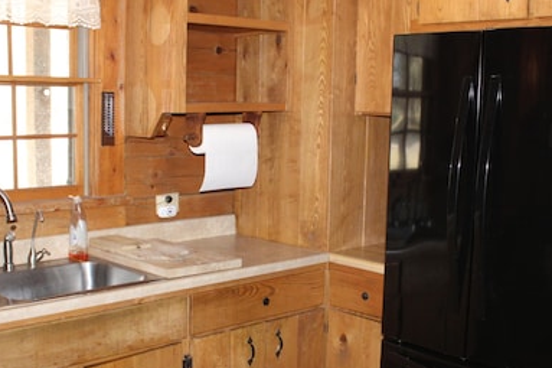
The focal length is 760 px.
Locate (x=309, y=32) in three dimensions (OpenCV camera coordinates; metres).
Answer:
(0.14, -0.65, 3.33)

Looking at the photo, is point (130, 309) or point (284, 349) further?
point (284, 349)

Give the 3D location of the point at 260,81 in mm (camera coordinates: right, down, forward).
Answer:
(-73, -466, 3500)

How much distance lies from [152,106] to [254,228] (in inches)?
34.0

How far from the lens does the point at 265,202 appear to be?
140 inches

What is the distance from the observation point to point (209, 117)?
3476 mm

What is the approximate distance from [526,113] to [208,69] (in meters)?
1.53

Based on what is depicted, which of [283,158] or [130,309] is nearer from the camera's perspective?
[130,309]

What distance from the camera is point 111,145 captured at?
315 cm

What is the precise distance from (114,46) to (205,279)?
3.38 feet

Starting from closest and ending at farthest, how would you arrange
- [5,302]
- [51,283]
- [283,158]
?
[5,302]
[51,283]
[283,158]

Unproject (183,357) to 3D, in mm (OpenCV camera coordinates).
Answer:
(-342, 642, 2804)

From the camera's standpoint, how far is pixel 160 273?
276 centimetres

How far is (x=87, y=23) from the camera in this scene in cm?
300

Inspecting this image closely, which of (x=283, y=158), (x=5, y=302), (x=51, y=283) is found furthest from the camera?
(x=283, y=158)

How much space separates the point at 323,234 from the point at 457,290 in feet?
2.75

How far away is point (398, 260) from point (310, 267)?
0.55 m

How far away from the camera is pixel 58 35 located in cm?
304

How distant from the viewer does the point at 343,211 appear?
3.38 meters

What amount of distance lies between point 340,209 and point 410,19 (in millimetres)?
878

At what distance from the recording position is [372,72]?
3.27 meters

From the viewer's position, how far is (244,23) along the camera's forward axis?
10.4 ft

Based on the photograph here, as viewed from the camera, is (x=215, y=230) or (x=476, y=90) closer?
(x=476, y=90)
